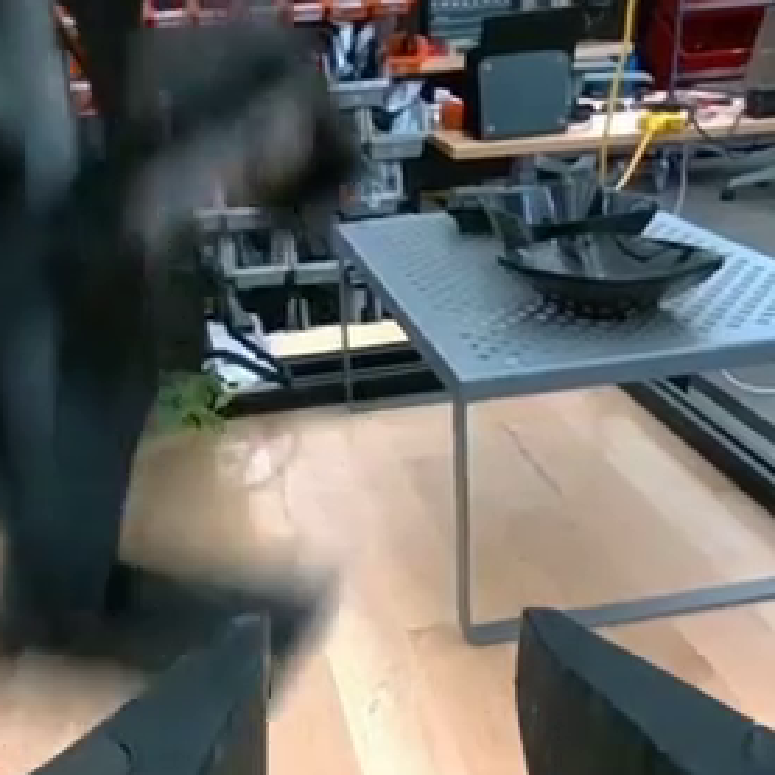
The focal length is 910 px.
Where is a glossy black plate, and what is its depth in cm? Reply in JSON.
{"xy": [608, 275], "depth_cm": 45.0}
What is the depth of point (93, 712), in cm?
46.5
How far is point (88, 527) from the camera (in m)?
0.198
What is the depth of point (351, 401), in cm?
77.4
